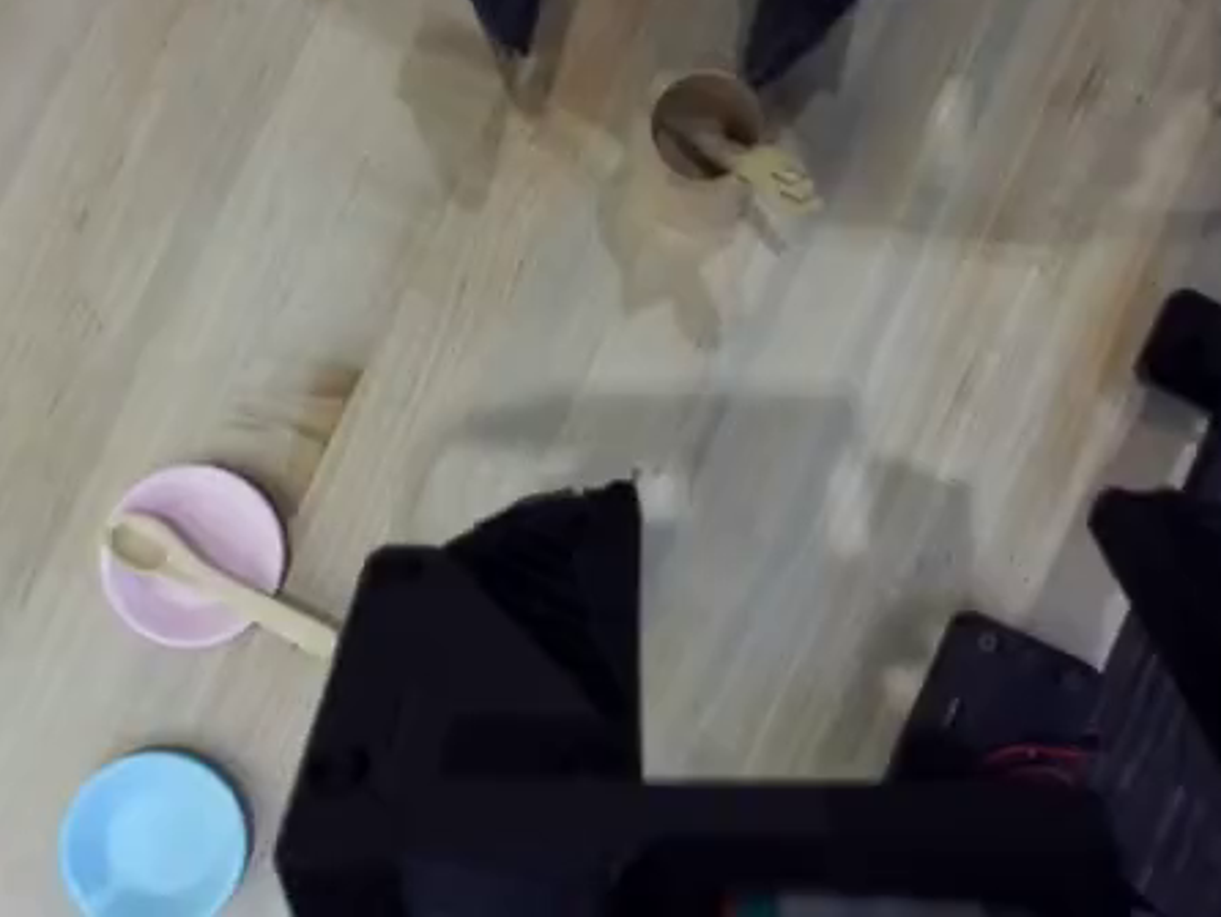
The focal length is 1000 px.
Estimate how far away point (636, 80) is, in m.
0.46
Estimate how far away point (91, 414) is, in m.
0.45
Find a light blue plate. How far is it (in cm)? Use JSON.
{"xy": [151, 833], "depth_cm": 43.3}
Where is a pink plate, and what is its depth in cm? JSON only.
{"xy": [201, 496], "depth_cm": 43.8}
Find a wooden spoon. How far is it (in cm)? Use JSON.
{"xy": [146, 546], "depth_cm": 43.0}
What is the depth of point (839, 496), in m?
0.45
